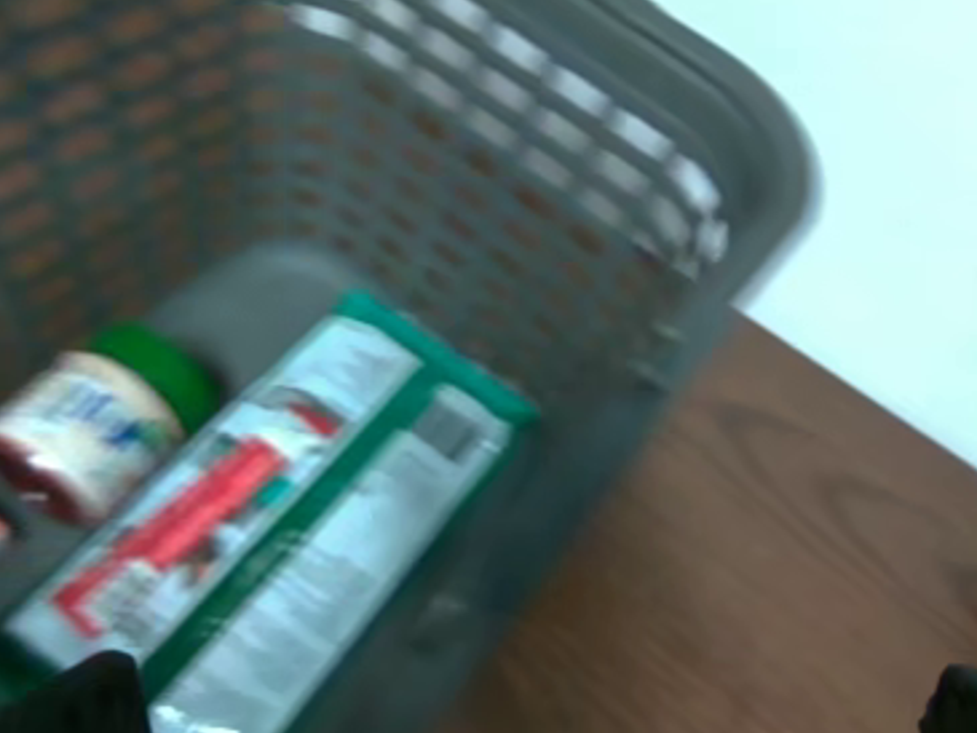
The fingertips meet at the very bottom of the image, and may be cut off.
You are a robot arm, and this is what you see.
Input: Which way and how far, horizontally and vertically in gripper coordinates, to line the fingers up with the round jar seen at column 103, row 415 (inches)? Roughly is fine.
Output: Move 8 in to the left and 4 in down.
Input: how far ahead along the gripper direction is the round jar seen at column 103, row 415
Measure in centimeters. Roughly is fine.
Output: Approximately 28 cm.
